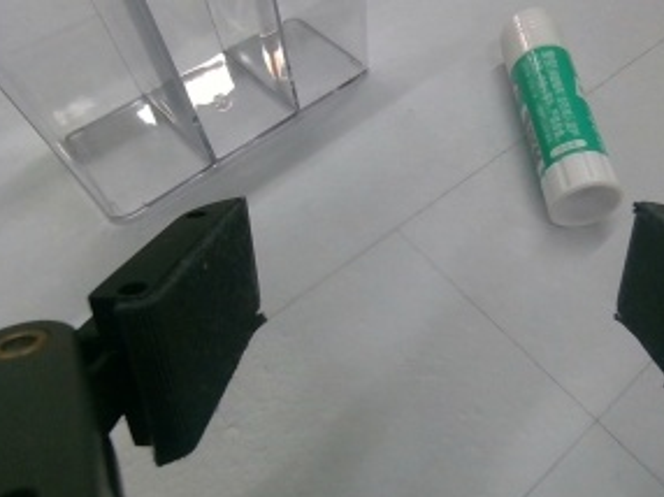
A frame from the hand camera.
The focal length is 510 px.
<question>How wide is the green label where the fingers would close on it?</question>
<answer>2 centimetres</answer>
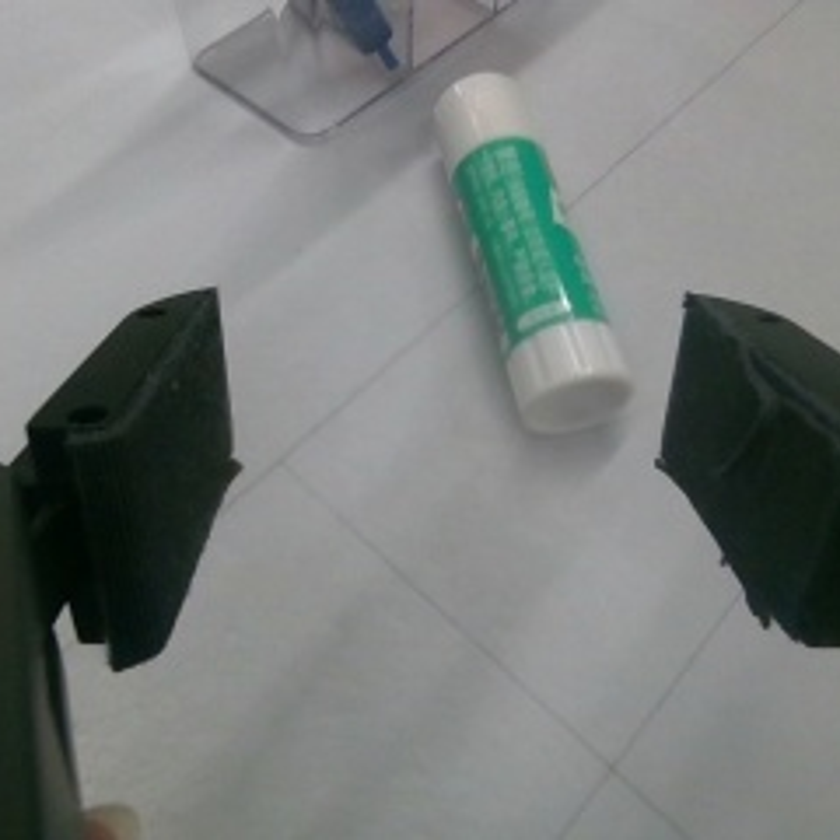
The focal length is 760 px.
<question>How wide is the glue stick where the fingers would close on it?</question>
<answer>2 centimetres</answer>
